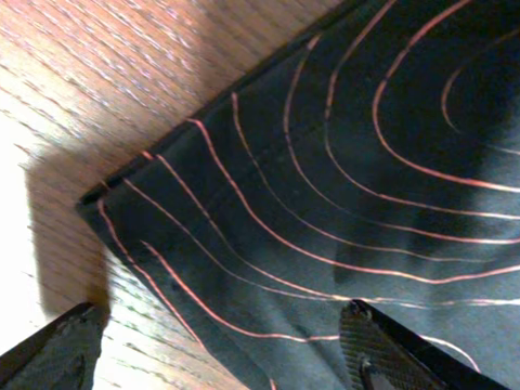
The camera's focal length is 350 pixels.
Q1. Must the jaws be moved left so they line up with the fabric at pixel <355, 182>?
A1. no

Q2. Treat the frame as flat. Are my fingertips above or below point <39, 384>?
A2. above

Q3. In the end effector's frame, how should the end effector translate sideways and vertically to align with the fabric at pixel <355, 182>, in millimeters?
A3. right by 38 mm, up by 32 mm

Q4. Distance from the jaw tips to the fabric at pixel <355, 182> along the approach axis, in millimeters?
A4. ~19 mm

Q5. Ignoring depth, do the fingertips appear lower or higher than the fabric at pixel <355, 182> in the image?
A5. lower

